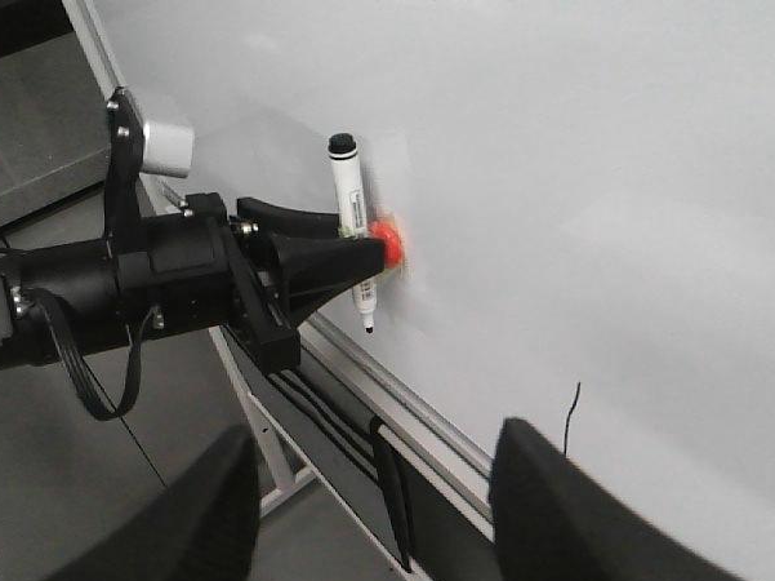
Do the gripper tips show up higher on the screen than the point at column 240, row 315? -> No
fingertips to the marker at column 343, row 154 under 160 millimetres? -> No
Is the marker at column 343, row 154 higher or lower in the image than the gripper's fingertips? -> Higher
